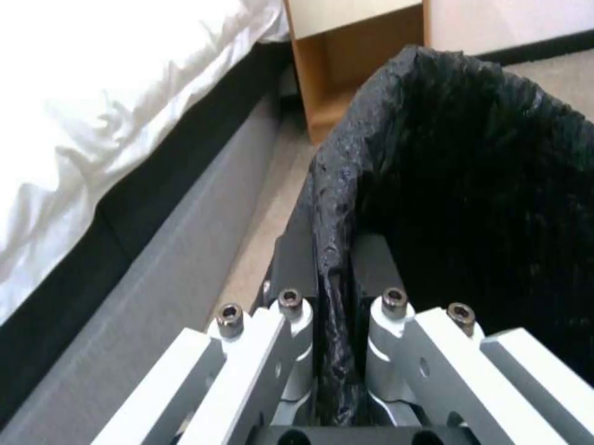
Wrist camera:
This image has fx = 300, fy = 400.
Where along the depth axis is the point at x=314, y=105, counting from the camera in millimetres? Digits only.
1079
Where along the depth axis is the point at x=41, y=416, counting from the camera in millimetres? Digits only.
395
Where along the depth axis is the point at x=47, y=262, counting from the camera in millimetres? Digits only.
377
